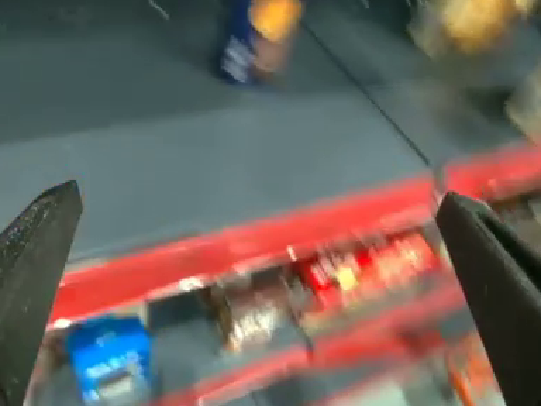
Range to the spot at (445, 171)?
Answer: ~49.5 cm
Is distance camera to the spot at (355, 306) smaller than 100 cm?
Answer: yes
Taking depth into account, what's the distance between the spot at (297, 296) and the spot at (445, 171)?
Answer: ~34.8 cm
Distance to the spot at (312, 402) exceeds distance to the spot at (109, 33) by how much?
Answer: ~65.2 cm
